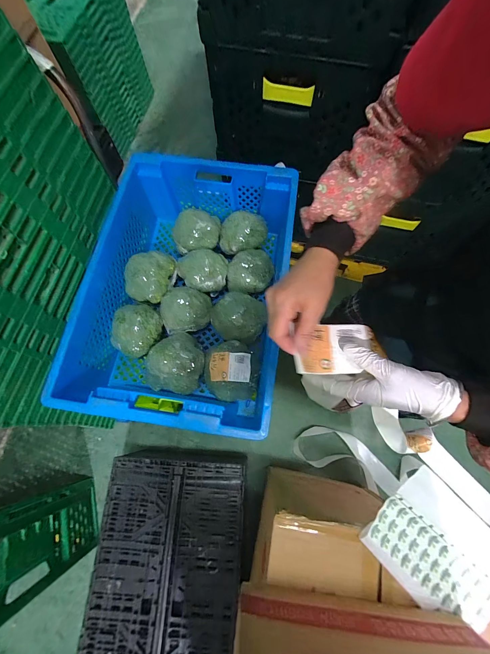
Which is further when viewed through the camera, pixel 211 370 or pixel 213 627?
pixel 213 627

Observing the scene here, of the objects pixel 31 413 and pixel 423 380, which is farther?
pixel 31 413

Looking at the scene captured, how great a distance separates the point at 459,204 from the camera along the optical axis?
0.696 metres

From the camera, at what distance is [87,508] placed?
33.53 inches

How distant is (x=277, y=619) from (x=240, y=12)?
0.999 meters

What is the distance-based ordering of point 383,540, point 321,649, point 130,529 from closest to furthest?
point 321,649, point 383,540, point 130,529

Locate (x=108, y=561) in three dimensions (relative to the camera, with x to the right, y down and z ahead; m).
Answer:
(-0.365, 0.627, 0.698)

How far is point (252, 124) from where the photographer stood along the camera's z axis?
68.1 cm

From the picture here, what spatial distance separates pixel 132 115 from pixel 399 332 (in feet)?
5.757

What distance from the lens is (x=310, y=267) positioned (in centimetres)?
29.6

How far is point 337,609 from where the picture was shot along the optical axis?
0.389m

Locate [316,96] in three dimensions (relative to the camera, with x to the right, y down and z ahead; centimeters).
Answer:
(16.0, -51.4, 60.0)

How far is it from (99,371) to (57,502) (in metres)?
0.490

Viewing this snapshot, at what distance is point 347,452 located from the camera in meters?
0.938

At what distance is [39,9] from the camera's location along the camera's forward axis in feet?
3.553

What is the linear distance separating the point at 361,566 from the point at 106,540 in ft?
2.167

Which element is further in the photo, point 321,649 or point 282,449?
point 282,449

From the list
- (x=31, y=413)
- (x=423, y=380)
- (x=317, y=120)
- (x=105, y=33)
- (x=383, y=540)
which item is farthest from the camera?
(x=105, y=33)

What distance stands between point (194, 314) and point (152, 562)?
0.680m

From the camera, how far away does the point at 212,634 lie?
2.104ft

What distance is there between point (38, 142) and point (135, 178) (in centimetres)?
22.9

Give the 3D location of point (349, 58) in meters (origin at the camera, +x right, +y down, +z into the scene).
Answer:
(0.203, -0.520, 0.521)

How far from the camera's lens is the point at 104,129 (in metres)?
1.285
